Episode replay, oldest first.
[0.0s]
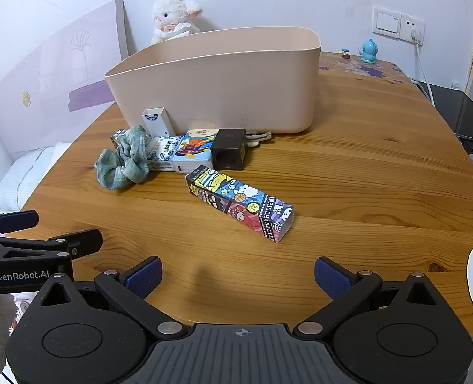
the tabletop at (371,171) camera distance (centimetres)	24.6
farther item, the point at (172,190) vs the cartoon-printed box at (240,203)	point at (172,190)
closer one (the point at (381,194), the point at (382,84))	point at (381,194)
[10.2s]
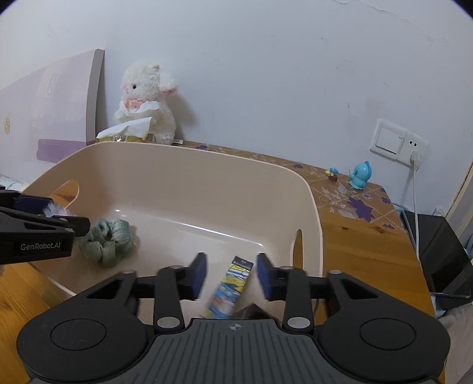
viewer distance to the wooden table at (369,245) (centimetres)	32.8
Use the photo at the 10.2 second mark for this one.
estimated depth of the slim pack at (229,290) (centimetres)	21.7
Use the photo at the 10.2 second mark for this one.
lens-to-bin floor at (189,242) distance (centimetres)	29.4
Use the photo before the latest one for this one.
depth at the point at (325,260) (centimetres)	12.0
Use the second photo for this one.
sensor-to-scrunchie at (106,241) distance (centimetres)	25.6
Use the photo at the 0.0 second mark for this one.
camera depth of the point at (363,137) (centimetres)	29.1
